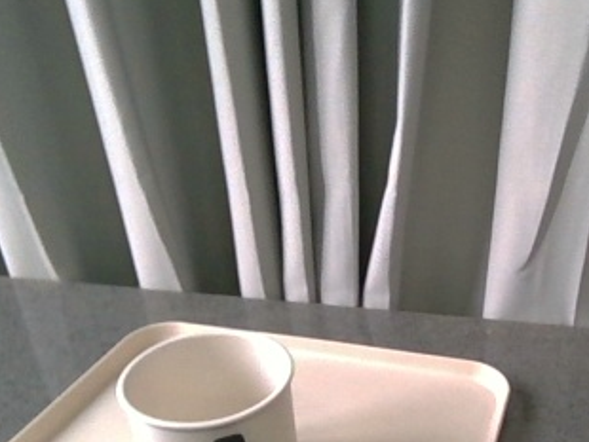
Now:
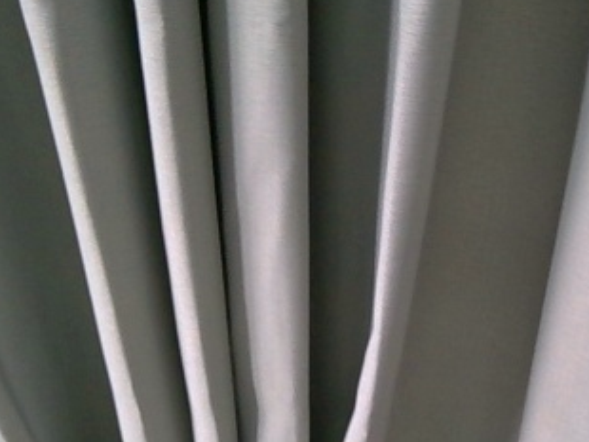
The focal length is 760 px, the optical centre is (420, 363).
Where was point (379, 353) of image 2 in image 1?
[402, 134]
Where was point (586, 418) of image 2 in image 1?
[531, 166]
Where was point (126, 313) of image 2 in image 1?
[242, 122]
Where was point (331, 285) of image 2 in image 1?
[371, 94]
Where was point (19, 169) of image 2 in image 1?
[169, 36]
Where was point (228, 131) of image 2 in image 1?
out of view
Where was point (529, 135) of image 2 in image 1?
out of view
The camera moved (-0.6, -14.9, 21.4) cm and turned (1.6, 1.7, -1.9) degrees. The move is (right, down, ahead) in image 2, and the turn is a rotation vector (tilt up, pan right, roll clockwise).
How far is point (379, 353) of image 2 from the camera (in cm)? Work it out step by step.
Same point in image 1: (402, 134)
Lens distortion: small
With the camera's turn undone = (402, 134) rotated by (-1.6, -1.7, 1.9) degrees = (387, 156)
Shift in y = 156 - 353 = -197 px
Pixels from centre = 156 - 363 = -207 px
Depth = (focal length × move down - pixels from centre × move ahead) / shift = (760 × (-14.9) - (-207) × 21.4) / (-197) = (-11324 - (-4429.8)) / (-197) = -6894.2 / (-197) = 35.0 cm
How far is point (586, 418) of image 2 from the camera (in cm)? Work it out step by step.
Same point in image 1: (531, 166)
Lens distortion: small
With the camera's turn undone = (531, 166) rotated by (-1.6, -1.7, 1.9) degrees = (513, 193)
Shift in y = 193 - 418 = -225 px
Pixels from centre = 193 - 363 = -170 px
Depth = (focal length × move down - pixels from centre × move ahead) / shift = (760 × (-14.9) - (-170) × 21.4) / (-225) = (-11324 - (-3638)) / (-225) = -7686 / (-225) = 34.2 cm
